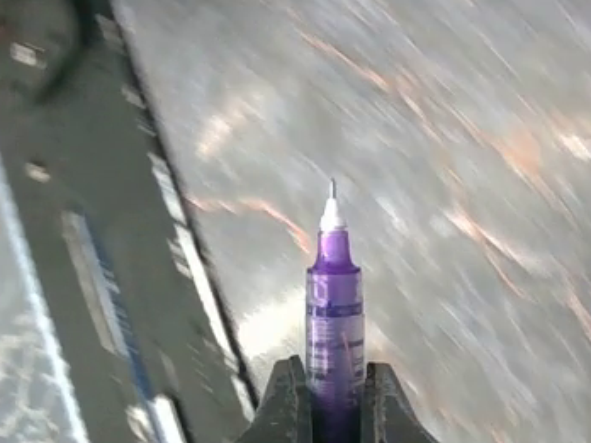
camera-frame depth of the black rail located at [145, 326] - 0.324 meters.
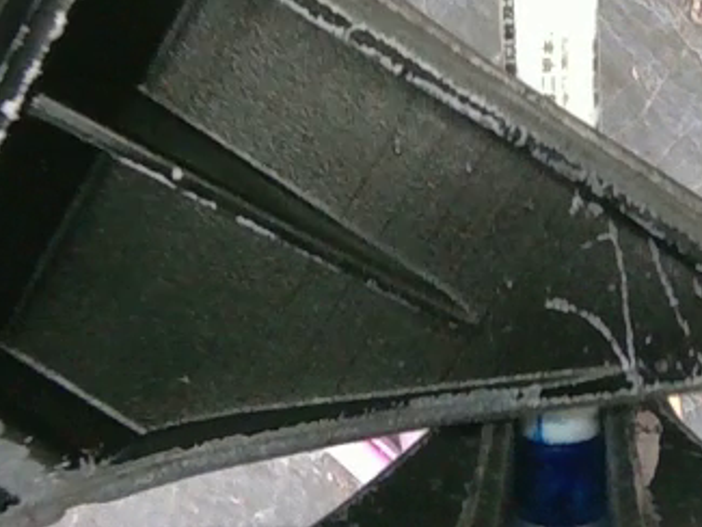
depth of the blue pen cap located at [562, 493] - 0.105 meters.
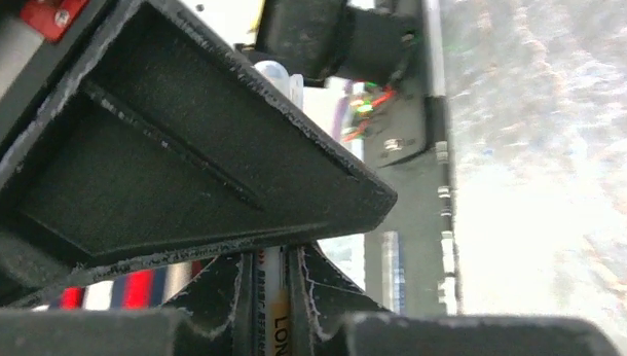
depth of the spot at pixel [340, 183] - 0.113 meters.
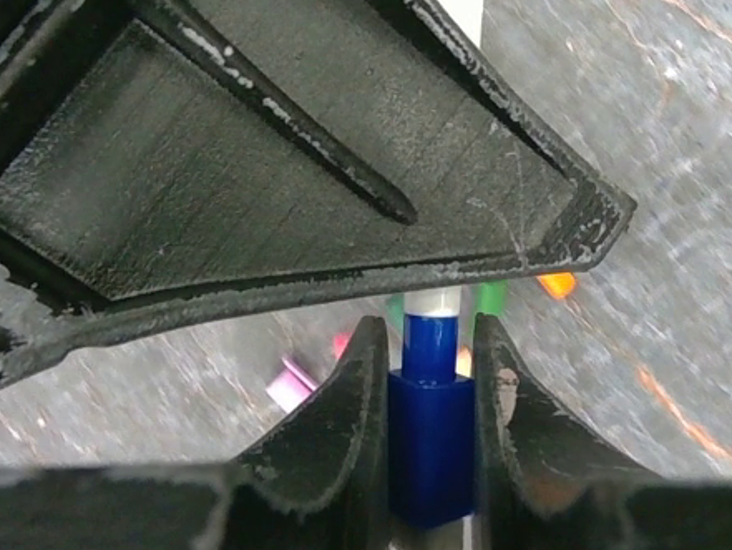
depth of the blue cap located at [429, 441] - 0.117 meters.
